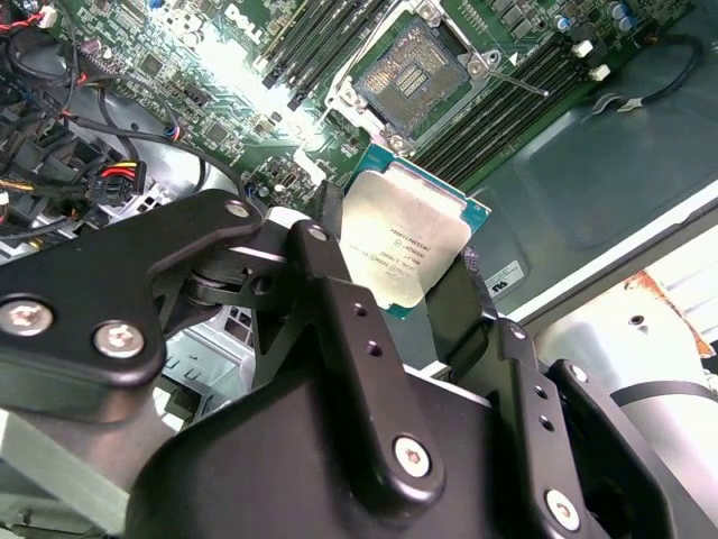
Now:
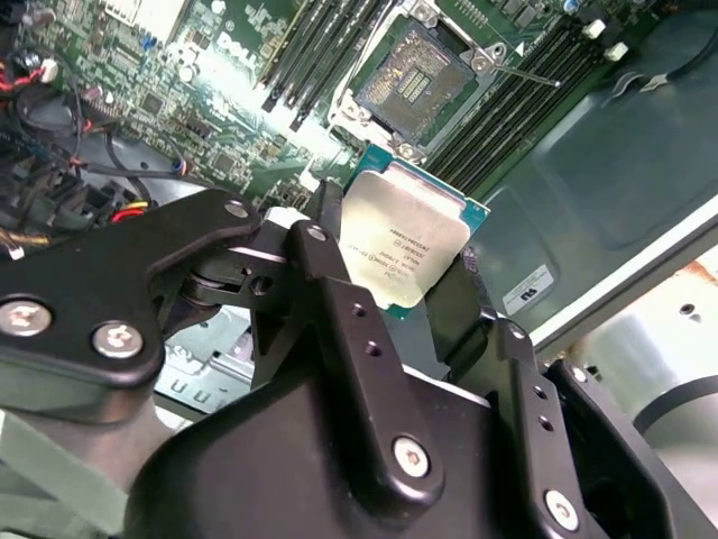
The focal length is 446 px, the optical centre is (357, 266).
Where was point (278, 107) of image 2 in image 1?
[278, 84]
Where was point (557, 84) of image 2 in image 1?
[545, 94]
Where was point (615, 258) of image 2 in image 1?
[581, 258]
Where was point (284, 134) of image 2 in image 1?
[280, 112]
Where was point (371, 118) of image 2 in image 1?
[367, 107]
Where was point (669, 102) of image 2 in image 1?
[641, 125]
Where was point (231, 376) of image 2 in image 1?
[204, 345]
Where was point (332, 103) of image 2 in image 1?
[331, 88]
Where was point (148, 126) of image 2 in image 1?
[144, 87]
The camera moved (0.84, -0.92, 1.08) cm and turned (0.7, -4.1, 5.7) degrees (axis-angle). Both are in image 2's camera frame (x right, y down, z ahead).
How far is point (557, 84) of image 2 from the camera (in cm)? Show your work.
Same point in image 1: (545, 94)
Lens distortion: small
With the camera's turn undone = (545, 94) rotated by (-0.7, 4.1, -5.7) degrees = (564, 75)
Shift in y = 75 − 84 = -9 px, too small to triangulate
Estimated depth ≈ 27.7 cm
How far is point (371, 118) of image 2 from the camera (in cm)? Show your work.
Same point in image 1: (367, 107)
Lens distortion: small
With the camera's turn undone = (367, 107) rotated by (-0.7, 4.1, -5.7) degrees = (383, 111)
Shift in x = 383 − 371 = 12 px
Pixels from centre = 383 − 357 = 26 px
Depth = (focal length × move right − pixels from centre × move ahead) ÷ shift = (446 × 0.84 − 26 × 1.08) ÷ 12 = (374.64 − 28.08) ÷ 12 = 346.56 ÷ 12 = 28.9 cm
